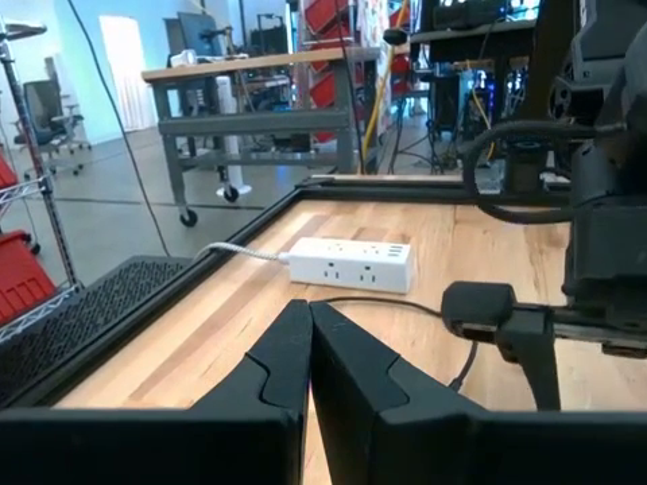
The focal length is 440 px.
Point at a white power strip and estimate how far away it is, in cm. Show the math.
Location: (343, 263)
Endpoints: (347, 287), (351, 241)
Size in pixels = √((351 − 347)² + (287 − 241)²) = 46 px
True size ≈ 5.2 cm
Distance = focal length × true size ÷ size in pixels = 440 × 5.2 ÷ 46 = 49.7 cm
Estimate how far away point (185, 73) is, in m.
2.252
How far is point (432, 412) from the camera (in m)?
0.056
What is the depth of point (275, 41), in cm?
411.3
